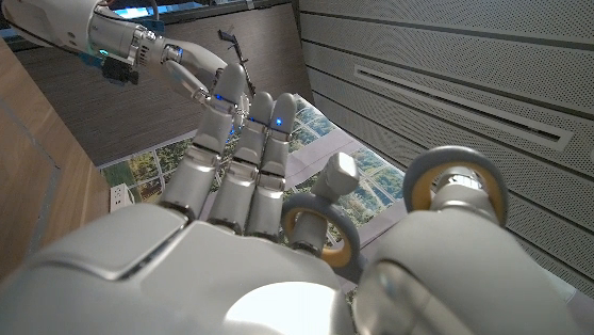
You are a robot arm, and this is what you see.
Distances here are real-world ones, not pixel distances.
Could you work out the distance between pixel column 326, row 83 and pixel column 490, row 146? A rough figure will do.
It comes to 132 centimetres.
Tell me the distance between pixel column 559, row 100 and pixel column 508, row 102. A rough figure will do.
Looks like 16 centimetres.
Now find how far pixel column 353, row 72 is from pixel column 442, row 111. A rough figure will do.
That's roughly 71 centimetres.
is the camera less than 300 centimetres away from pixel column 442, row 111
Yes
